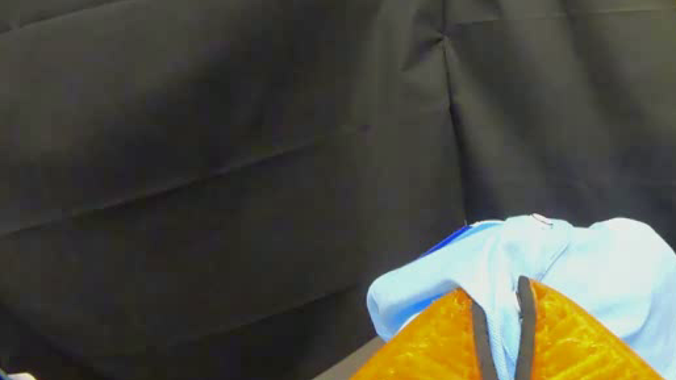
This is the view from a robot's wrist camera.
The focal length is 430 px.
Query: Do you think the surface at (556, 375) or the surface at (492, 107) is closer to the camera?
Result: The surface at (556, 375)
Query: Measure how much further back the surface at (297, 322) is relative to the surface at (551, 337). In cm, please. A rough figure will do.
Result: Approximately 80 cm
Query: Which one is closer up, the surface at (451, 97) or the surface at (483, 347)?
Result: The surface at (483, 347)
Query: How far does the camera sit from the surface at (266, 367)? In cm, please. A rough figure will do.
Result: Approximately 90 cm
Query: If I drew a straight line from the surface at (297, 322) to the surface at (551, 337), how long would it be? In cm, please. A rough figure will do.
Result: Approximately 86 cm
